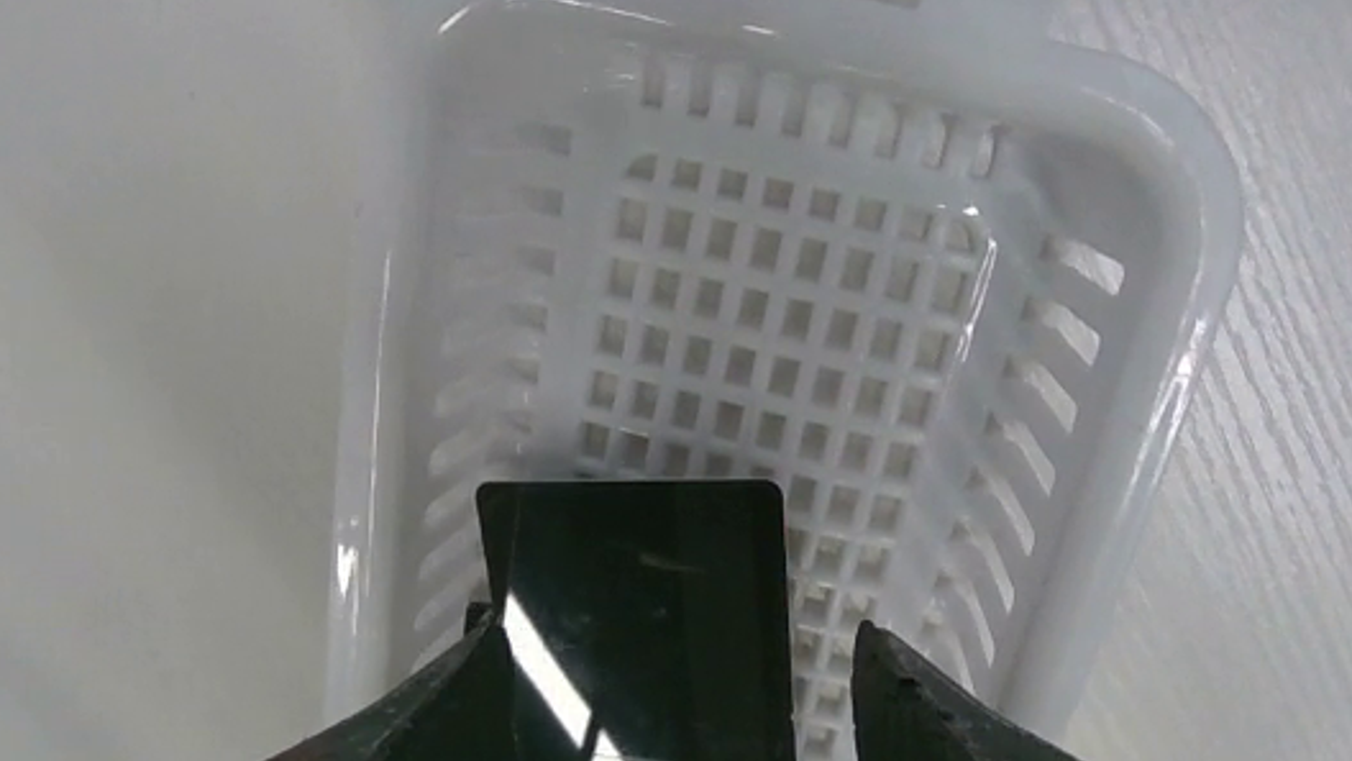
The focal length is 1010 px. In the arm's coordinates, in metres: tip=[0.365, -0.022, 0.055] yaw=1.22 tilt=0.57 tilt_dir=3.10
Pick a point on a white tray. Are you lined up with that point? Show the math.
White tray: pixel (702, 221)
Going straight down, the gripper lands at: (711, 585)
Offset right in the image ≈ -0.004 m
Offset up in the image ≈ 0.060 m
Image right, in the arm's axes = (cos(yaw), sin(yaw)) = (cos(1.22), sin(1.22)) = (0.344, 0.939)
Image up, in the arm's axes = (-sin(yaw), cos(yaw)) = (-0.939, 0.344)
Move = offset right · image right + offset up · image up = -0.004 · (0.344, 0.939) + 0.060 · (-0.939, 0.344) = (-0.058, 0.017) m
New position = tip + move = (0.365, -0.022) + (-0.058, 0.017) = (0.307, -0.005) m
Distance to move = √((-0.058)² + 0.017²) = 0.060 m
Lined up (within 0.02 m)? 0.060 ≥ 0.02, so no
